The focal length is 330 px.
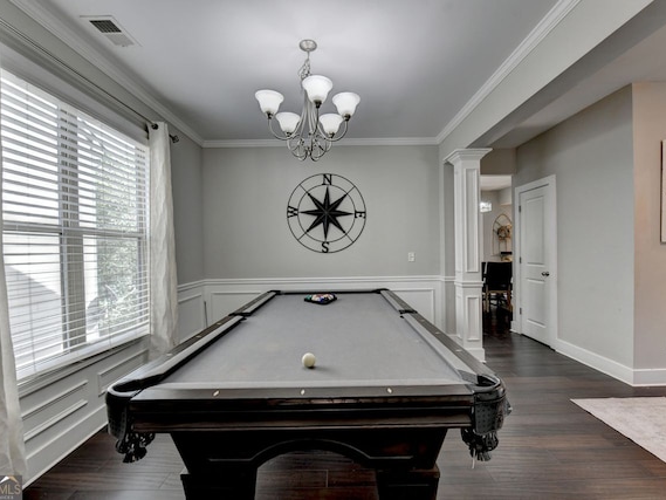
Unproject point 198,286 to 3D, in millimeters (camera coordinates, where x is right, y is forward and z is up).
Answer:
(-1578, 3748, -425)

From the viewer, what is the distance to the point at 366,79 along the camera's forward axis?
2.54m

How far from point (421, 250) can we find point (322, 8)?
2883 mm

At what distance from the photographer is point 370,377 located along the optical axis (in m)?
1.15

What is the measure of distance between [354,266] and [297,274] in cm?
70

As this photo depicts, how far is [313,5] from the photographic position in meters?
1.74

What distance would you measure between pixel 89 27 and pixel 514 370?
4221mm

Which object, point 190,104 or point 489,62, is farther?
point 190,104

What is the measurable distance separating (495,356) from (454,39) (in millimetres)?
3071

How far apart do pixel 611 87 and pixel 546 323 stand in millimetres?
2549

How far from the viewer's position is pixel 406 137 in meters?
3.96

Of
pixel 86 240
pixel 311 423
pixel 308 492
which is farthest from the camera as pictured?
pixel 86 240

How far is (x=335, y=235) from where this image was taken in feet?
13.2

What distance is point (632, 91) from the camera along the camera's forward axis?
282cm

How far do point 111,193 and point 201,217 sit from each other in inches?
62.7

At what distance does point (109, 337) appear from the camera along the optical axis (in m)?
2.23

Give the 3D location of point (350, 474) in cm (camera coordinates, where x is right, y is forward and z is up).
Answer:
(9, 172, -119)

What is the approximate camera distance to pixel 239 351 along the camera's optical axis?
4.77 feet

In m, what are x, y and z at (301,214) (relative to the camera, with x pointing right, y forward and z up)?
(-0.40, 4.01, 0.43)

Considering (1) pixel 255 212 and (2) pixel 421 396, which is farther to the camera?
(1) pixel 255 212

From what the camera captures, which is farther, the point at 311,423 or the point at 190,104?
the point at 190,104

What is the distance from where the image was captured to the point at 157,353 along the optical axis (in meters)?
2.67

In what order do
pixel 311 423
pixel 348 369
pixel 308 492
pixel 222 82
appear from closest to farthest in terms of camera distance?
pixel 311 423 < pixel 348 369 < pixel 308 492 < pixel 222 82
